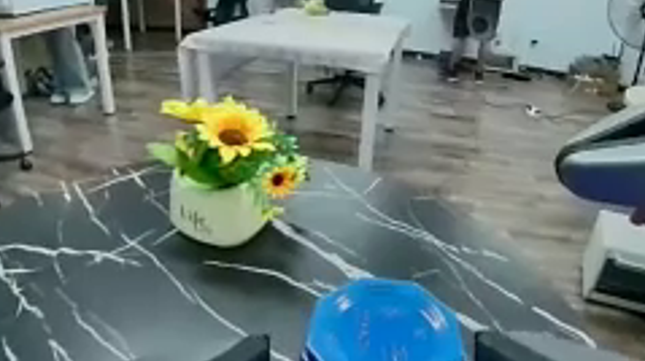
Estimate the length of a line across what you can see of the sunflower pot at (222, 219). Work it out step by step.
Actual span ≈ 12.2 cm
Edge pixels: (172, 206), (268, 220)
Span in pixels = √((268 - 172)² + (220 - 206)²) = 97 px
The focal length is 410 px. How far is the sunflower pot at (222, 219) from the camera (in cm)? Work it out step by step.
Distance from the camera = focal length × actual span / span in pixels = 410 × 12.2 / 97 = 51.6 cm
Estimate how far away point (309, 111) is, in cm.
309.6
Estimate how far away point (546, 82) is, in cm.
468.6
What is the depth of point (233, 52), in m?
1.600
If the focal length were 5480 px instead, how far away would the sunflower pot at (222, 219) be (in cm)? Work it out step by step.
Distance from the camera = focal length × actual span / span in pixels = 5480 × 12.2 / 97 = 689.2 cm
